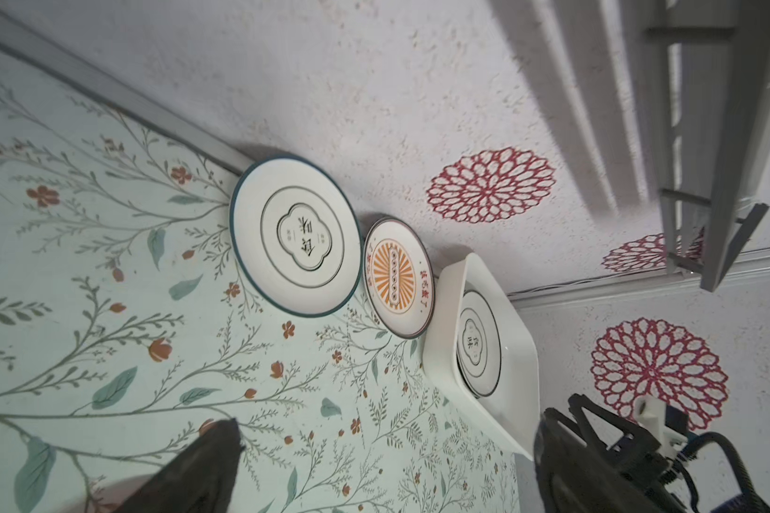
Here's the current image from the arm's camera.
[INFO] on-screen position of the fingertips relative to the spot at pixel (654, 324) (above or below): below
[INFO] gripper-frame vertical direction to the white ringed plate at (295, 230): down
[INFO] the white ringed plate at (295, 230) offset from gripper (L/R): left by 10.3 cm
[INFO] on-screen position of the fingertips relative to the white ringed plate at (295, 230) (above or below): below
